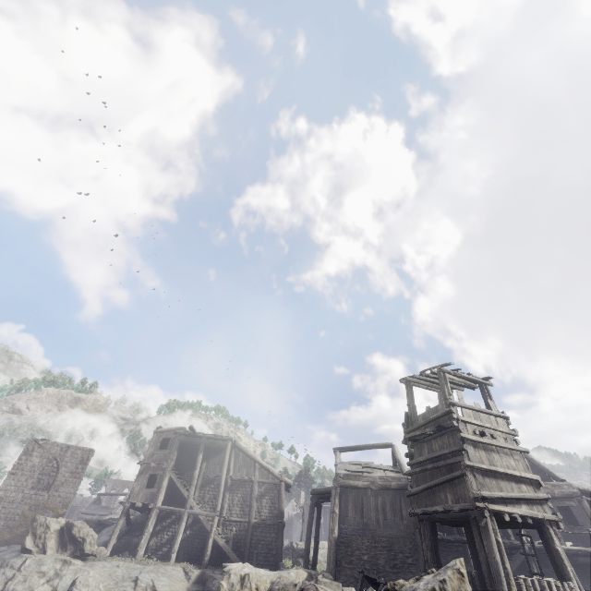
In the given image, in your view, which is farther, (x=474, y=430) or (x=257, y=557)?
(x=257, y=557)

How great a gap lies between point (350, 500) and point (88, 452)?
94.7 feet

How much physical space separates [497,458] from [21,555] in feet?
86.0

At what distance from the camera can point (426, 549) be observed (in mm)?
11984

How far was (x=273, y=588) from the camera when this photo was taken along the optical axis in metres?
6.61

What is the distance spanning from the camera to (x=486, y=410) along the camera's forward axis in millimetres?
13266

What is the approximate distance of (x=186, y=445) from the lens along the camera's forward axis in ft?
91.2

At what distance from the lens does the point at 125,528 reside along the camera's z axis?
77.6ft

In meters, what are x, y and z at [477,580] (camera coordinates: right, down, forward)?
(5.94, 9.28, 9.62)

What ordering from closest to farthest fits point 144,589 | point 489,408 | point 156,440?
1. point 489,408
2. point 144,589
3. point 156,440

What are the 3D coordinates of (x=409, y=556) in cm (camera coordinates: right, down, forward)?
(656, 1501, 1700)

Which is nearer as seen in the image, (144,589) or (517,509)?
(517,509)

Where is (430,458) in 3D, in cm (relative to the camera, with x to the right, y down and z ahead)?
(588, 708, 1284)

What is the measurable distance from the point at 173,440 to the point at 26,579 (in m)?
11.1

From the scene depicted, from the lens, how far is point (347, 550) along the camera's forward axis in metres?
17.6

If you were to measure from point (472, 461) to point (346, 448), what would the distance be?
1574 centimetres

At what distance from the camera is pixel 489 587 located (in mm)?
9305

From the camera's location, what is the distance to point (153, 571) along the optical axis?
1825cm

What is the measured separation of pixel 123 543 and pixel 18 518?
13316mm

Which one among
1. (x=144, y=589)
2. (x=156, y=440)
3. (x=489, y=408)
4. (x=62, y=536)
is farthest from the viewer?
(x=156, y=440)

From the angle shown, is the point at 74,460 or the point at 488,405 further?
the point at 74,460

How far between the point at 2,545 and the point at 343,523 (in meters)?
30.2

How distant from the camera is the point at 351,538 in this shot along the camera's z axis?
59.0 ft
